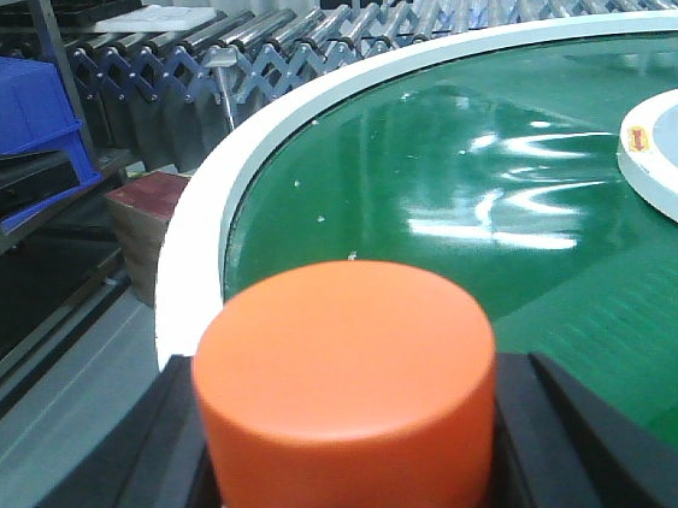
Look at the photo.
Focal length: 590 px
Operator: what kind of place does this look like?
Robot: an industrial space with conveyors
Operator: For point (33, 484) and point (360, 15), whose distance to the camera is larger?
Robot: point (360, 15)
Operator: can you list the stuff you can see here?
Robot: an orange cylinder-like object, a green curved belt with white edging, metal rollers, a blue box-like thing and a reddish-brown box.
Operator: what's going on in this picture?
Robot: a blurry orange round-topped object sits close to the camera, in front of a shiny green curved conveyor with a white rim.
Operator: the depth at point (544, 258) (inches)? Just the number.
Robot: 24.2
Operator: Which is closer: the green conveyor at pixel (490, 211), the point at pixel (345, 389)?
Robot: point at pixel (345, 389)
Operator: How much distance separates the camera from point (28, 139) (inches)? Just the number.
Robot: 58.1
